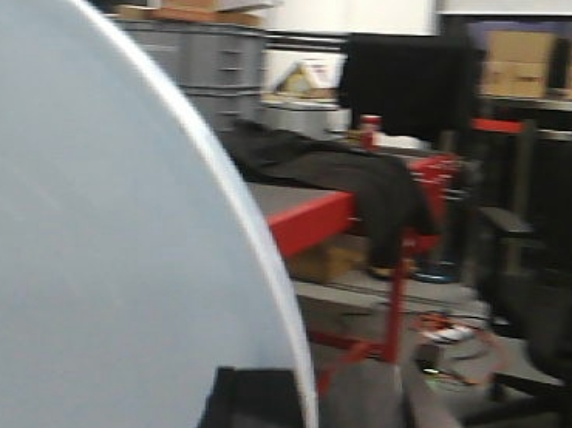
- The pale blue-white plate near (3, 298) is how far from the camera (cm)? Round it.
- 15 cm
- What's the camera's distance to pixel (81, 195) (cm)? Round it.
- 13 cm
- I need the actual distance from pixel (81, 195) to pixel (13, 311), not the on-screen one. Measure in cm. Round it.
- 3 cm
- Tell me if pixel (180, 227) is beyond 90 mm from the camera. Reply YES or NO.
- YES
